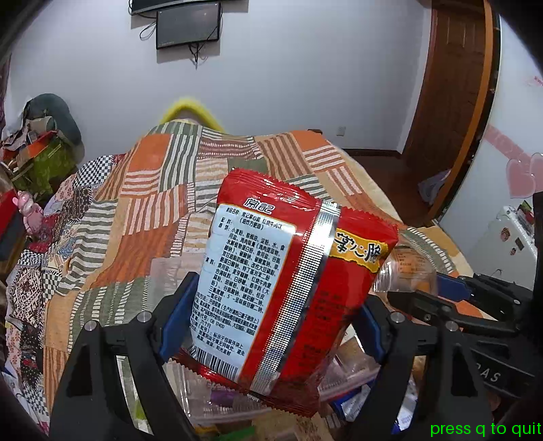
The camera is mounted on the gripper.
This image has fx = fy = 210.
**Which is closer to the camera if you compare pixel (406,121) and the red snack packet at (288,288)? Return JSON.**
{"value": "red snack packet at (288,288)"}

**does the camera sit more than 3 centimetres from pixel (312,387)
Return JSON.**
{"value": true}

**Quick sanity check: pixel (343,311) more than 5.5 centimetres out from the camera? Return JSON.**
{"value": true}

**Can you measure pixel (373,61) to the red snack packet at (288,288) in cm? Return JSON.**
{"value_cm": 193.5}

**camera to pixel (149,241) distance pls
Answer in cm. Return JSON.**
{"value_cm": 35.6}

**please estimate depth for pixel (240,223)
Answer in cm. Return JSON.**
{"value_cm": 9.0}

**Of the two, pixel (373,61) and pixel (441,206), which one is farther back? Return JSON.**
{"value": "pixel (373,61)"}

